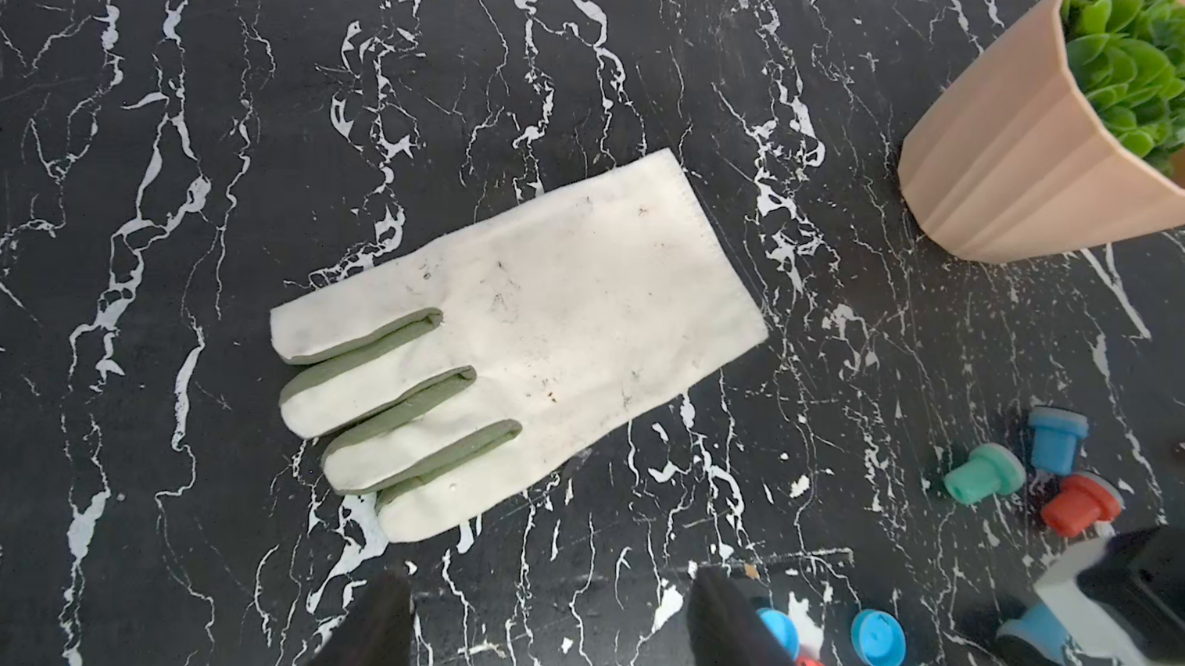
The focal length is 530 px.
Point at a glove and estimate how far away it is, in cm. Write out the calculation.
Pixel: (513, 339)
Edge pixels: (327, 433), (728, 262)
Size in pixels = sqrt((728 - 327)^2 + (433 - 262)^2) = 436 px
True size ≈ 24.2 cm
Distance from the camera = focal length * true size / size in pixels = 530 * 24.2 / 436 = 29.4 cm
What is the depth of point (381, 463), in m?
0.25
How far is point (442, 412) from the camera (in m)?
0.27
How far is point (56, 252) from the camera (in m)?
0.27
